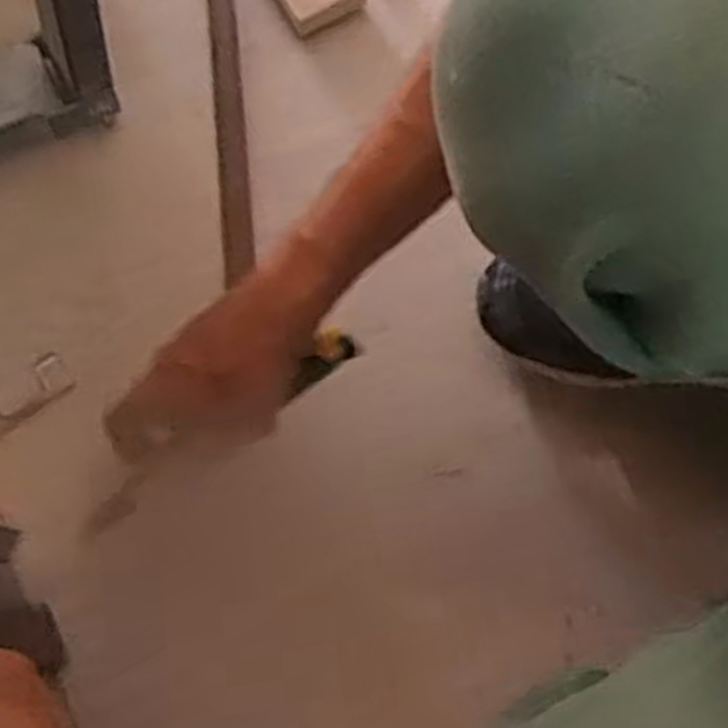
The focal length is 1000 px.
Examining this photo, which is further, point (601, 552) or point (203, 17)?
point (203, 17)

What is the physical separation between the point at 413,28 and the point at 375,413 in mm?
256

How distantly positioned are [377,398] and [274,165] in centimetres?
17.2

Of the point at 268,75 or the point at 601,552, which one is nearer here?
the point at 601,552

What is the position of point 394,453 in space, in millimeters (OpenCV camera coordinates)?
(18, 52, 587)

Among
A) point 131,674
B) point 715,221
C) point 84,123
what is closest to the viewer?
point 715,221

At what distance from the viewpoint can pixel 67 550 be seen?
0.581 m

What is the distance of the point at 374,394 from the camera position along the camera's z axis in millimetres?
586

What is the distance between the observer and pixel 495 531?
58.0cm

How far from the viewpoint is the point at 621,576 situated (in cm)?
56.7

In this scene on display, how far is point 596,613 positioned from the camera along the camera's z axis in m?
0.565

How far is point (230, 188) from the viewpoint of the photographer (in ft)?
2.086

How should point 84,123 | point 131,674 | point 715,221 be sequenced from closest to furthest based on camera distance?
point 715,221 → point 131,674 → point 84,123

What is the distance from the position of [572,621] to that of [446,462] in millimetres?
112

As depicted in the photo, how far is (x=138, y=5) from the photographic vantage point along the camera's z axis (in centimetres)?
67.3

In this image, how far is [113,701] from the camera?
55.4cm

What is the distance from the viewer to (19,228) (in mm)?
617

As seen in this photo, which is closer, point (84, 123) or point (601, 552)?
point (601, 552)

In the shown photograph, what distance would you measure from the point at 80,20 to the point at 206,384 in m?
0.229

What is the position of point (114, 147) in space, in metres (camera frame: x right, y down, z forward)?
(-0.159, -0.138, 0.635)

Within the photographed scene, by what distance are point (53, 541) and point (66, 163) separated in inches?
9.25

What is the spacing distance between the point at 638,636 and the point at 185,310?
0.329m

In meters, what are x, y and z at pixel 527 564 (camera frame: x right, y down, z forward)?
(0.094, 0.114, 0.576)
